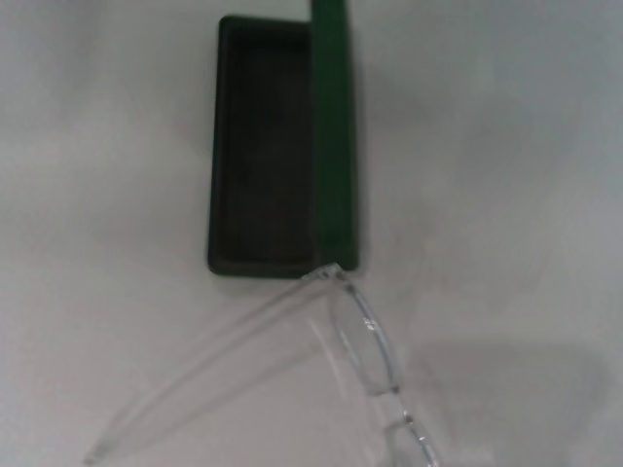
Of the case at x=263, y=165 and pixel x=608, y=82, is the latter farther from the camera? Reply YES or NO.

YES

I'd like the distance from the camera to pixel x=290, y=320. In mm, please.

326 mm

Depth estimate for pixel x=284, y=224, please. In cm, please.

34.0 cm

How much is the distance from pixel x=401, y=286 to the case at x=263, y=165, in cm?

10.7 cm

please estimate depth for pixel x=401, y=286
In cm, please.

34.0 cm

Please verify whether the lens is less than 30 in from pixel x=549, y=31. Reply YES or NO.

YES

